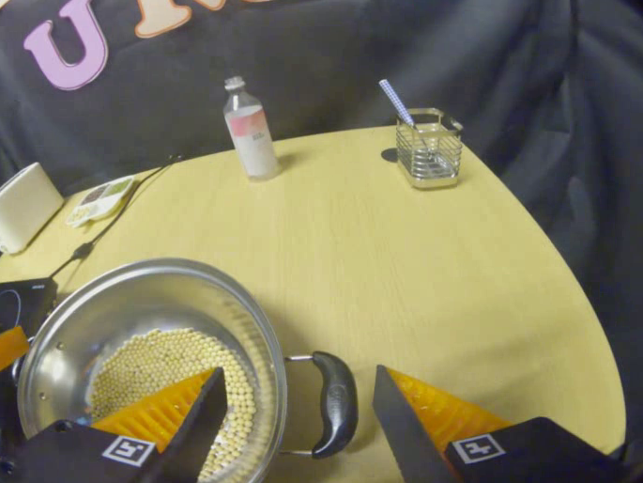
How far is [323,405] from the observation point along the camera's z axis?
15.4 cm

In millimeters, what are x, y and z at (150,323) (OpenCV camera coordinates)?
(-180, 98, 275)

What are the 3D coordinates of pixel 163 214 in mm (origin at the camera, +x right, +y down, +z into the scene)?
(-269, -55, 471)

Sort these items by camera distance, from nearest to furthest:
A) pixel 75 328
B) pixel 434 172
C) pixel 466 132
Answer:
pixel 75 328, pixel 434 172, pixel 466 132

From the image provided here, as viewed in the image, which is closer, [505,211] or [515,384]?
[515,384]

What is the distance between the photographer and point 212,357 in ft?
0.845

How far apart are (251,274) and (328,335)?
0.416 feet

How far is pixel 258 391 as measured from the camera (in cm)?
22.1

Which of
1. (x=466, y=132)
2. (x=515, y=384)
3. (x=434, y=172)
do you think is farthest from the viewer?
(x=466, y=132)

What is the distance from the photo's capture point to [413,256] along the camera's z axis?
0.330 m

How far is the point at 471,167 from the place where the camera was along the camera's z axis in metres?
0.448

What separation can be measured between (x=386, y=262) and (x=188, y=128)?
547mm

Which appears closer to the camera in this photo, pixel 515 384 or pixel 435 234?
pixel 515 384

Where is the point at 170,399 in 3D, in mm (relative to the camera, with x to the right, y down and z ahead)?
(-64, 76, 101)

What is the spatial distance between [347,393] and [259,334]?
0.270 ft

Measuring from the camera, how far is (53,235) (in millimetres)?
490

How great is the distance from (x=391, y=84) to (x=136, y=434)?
674mm

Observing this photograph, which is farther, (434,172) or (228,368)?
(434,172)

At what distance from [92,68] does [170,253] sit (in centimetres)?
56.1

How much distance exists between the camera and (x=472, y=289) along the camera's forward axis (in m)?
0.284

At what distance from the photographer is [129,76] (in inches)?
18.37

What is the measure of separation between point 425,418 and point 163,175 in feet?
2.248

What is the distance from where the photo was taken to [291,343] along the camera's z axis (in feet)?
0.886
